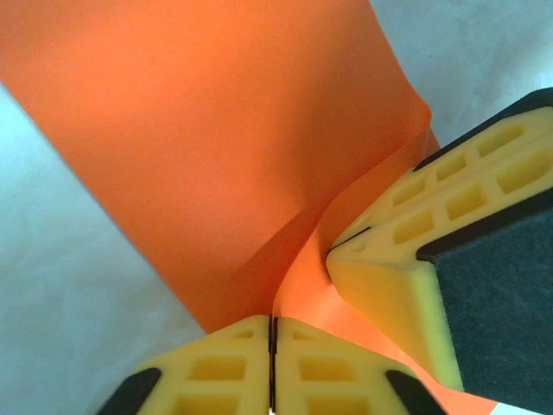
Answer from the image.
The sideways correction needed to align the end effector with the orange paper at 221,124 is 1.4 cm left.
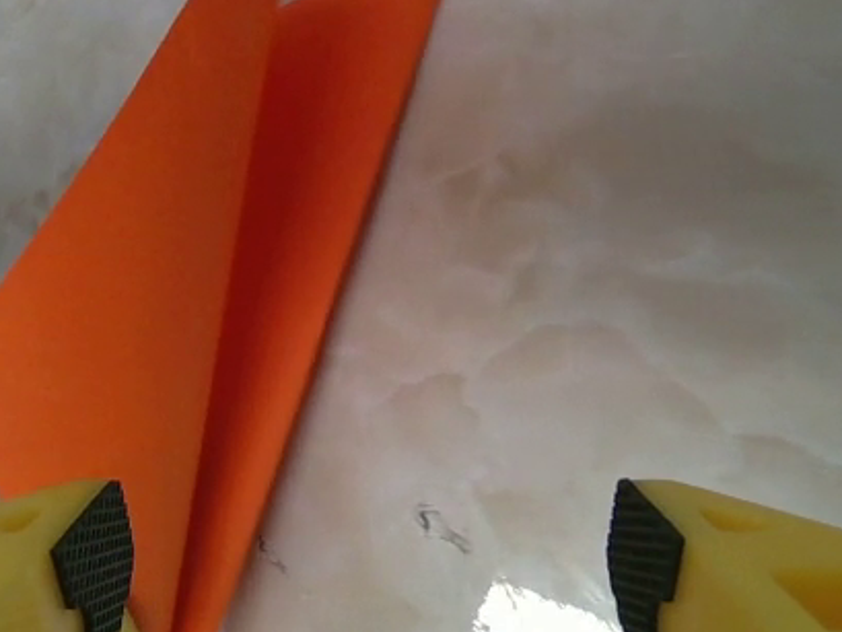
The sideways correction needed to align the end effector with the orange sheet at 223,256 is 2.8 cm left.
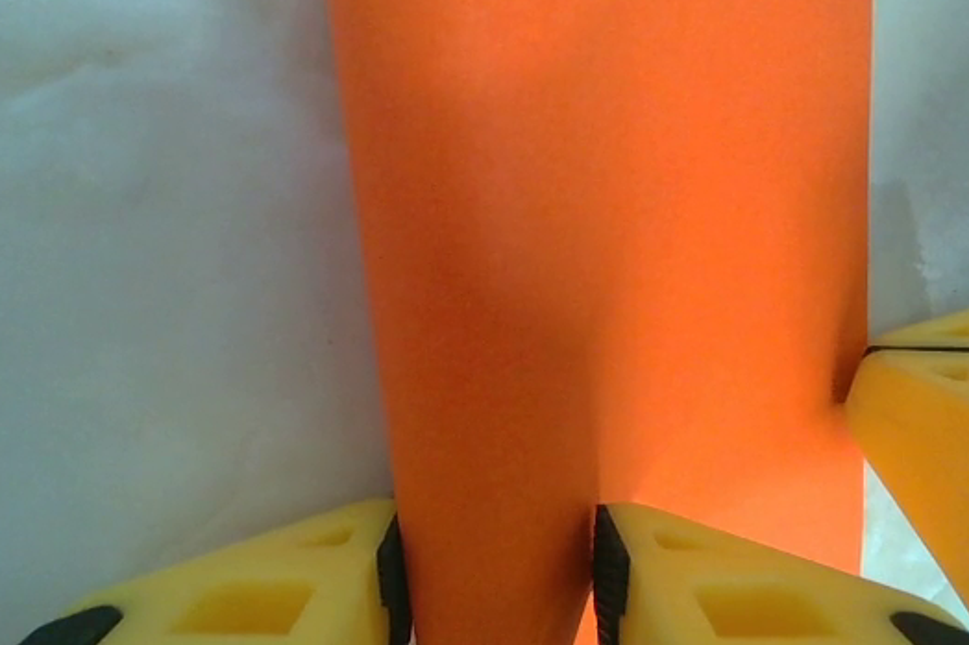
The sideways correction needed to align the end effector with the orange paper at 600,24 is 1.1 cm right.
